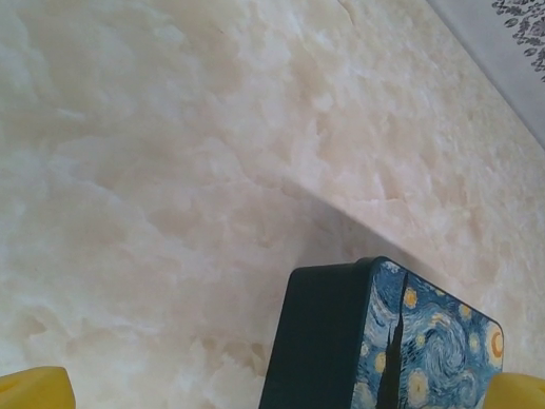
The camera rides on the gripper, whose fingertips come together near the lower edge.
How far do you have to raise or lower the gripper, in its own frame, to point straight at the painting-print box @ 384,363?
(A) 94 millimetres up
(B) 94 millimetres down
B
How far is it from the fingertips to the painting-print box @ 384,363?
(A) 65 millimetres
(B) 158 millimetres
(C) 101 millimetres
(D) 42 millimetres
B
